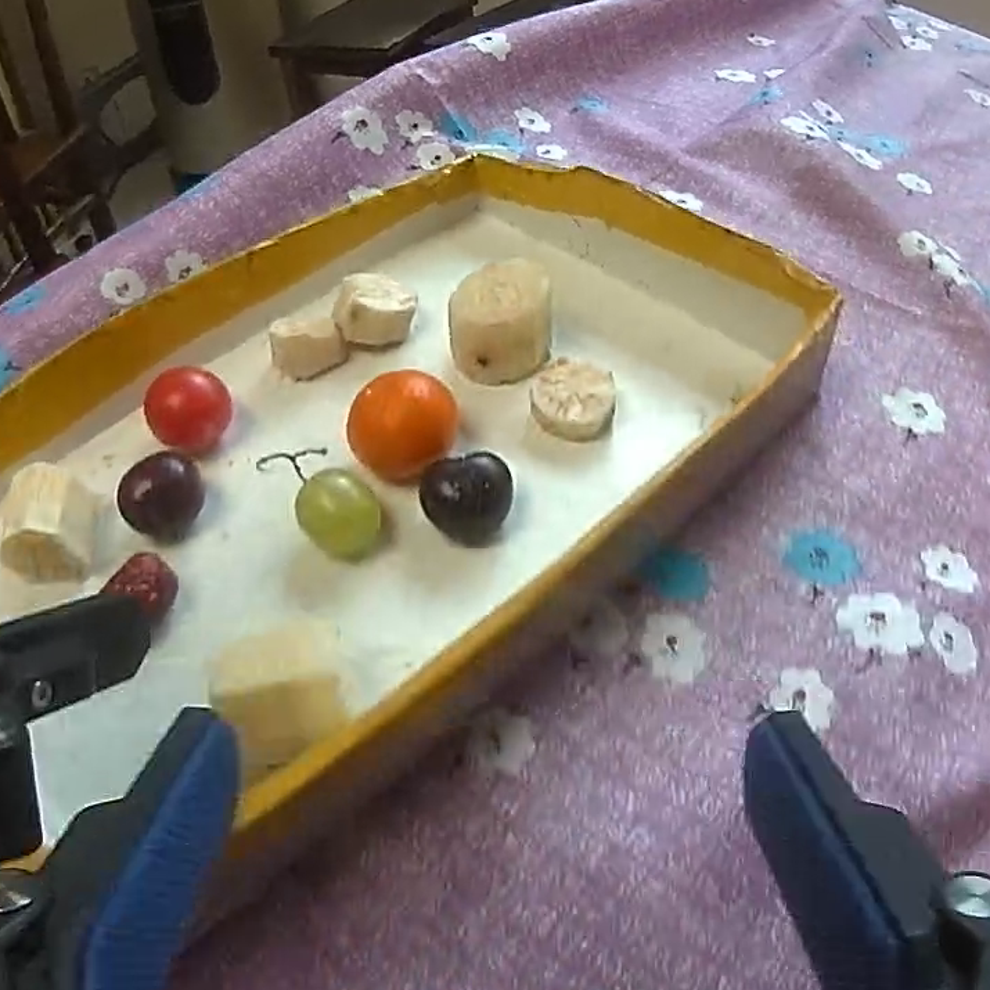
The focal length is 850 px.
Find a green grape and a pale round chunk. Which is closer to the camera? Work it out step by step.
Green grape: at (338, 507), depth ≈ 24.8 cm
Pale round chunk: at (576, 395), depth ≈ 27.9 cm
Depths: 24.8 < 27.9
Answer: green grape
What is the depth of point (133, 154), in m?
2.019
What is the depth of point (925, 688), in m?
0.210
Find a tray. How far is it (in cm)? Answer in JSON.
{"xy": [708, 326], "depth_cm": 31.5}
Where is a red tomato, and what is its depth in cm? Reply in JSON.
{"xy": [184, 407], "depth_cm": 27.5}
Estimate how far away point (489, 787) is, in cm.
20.6
